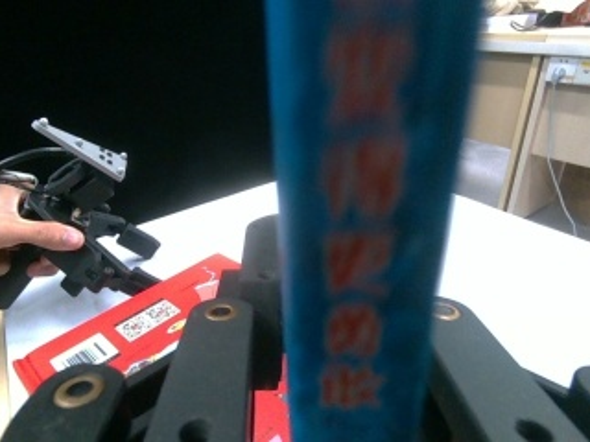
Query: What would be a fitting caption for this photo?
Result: A gripper holds a blue item with red lettering above a white table.
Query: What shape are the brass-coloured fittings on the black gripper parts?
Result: Round, like rings
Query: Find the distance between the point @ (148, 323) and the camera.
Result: approx. 28.6 centimetres
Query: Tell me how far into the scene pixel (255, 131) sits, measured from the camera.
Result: approx. 128.7 centimetres
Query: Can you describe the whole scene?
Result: A blurry blue object with red characters stands up close in front of the camera, between the dark parts of a gripper. Behind it, a red package with printed labels lies on a white table, and a hand at the left holds a black device with a metal plate. The background is black on the left, with light wooden furniture and a power outlet on the right.
